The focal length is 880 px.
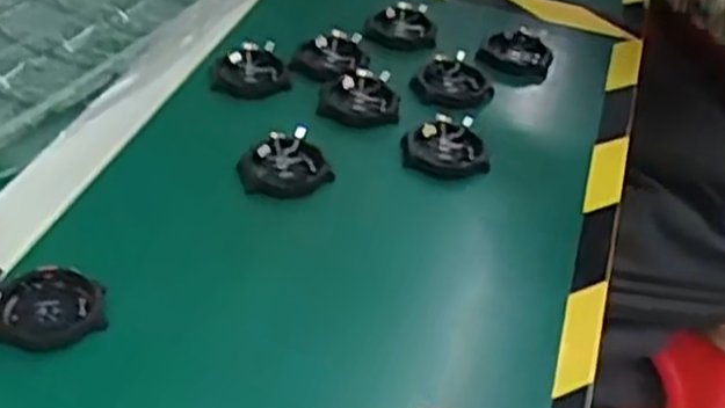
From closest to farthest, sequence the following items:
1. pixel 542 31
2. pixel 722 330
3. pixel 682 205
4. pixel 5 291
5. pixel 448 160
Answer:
1. pixel 5 291
2. pixel 448 160
3. pixel 542 31
4. pixel 682 205
5. pixel 722 330

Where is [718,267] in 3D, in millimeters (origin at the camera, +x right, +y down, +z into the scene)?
(346, 62, 863)

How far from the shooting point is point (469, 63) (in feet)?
2.220

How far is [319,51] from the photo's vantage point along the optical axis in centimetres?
67.3

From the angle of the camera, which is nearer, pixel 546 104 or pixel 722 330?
pixel 546 104

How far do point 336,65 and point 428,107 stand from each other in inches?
3.33

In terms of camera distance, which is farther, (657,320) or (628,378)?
(628,378)

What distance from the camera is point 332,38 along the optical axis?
2.220ft

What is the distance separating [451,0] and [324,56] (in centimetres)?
17.9

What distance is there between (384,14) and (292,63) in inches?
4.83

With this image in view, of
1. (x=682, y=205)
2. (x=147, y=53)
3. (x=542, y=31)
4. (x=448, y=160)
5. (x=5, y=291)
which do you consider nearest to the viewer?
(x=5, y=291)

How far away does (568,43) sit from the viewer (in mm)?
751

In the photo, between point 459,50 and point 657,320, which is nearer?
point 459,50

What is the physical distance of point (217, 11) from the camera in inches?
27.64

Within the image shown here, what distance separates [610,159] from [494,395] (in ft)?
0.851

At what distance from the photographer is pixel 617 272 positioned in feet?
2.857

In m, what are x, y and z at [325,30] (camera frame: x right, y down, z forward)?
(-0.029, -0.133, 0.676)

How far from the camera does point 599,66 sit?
736mm

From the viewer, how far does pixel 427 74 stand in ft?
2.163

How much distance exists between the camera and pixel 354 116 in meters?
0.610

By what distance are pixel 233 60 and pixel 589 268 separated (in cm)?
41.6

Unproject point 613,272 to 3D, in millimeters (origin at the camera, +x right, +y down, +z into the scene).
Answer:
(247, 68, 872)

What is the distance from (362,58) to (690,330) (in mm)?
520
